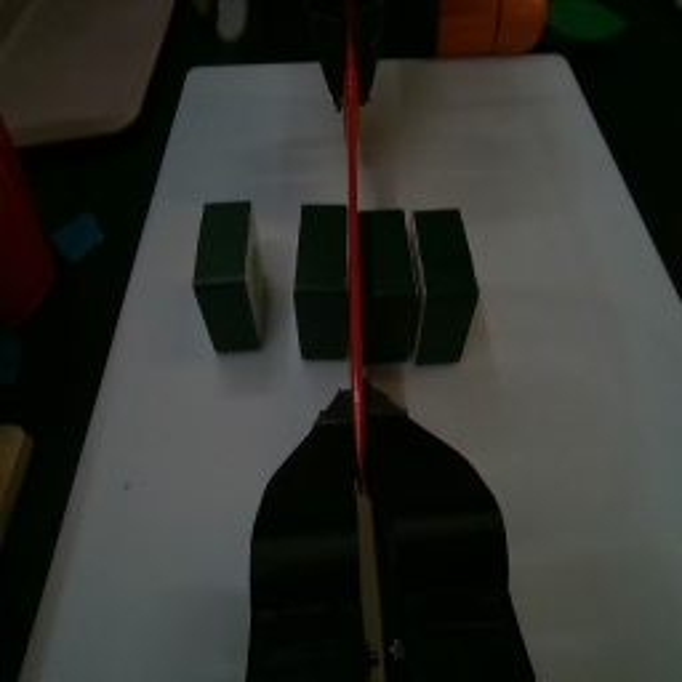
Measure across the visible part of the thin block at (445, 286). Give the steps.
Real span ≈ 1.8 cm
Opposite edges: (426, 287), (476, 286)
Span in pixels = √((476 - 426)² + (287 - 286)²) = 50 px
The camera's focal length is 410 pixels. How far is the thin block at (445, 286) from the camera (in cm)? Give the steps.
Depth = focal length · real span / span in pixels = 410 · 1.8 / 50 = 14.8 cm
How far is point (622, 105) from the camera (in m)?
0.254
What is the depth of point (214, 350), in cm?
17.2
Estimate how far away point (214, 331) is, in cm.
16.4
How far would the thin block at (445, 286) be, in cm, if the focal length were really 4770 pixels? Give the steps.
Depth = focal length · real span / span in pixels = 4770 · 1.8 / 50 = 171.7 cm
